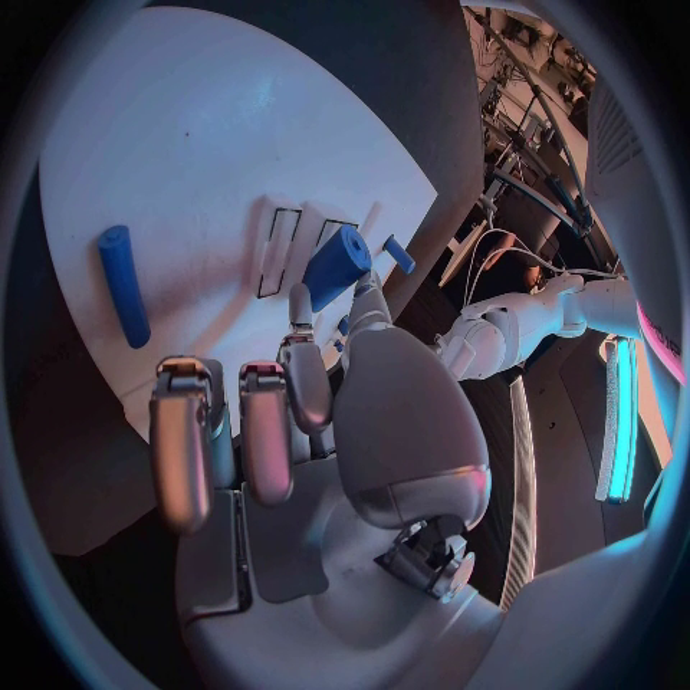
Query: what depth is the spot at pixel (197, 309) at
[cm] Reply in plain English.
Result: The depth is 10.3 cm.
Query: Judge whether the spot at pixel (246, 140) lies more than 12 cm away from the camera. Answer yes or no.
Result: No
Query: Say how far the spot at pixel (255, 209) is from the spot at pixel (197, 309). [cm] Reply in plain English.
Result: 6.3 cm
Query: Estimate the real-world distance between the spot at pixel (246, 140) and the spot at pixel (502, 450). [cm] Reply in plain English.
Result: About 262.5 cm apart.
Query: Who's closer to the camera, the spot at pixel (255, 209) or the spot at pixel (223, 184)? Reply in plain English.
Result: The spot at pixel (223, 184) is closer to the camera.
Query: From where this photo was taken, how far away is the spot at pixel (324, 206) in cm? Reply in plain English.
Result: It's roughly 12.6 cm from the lens.
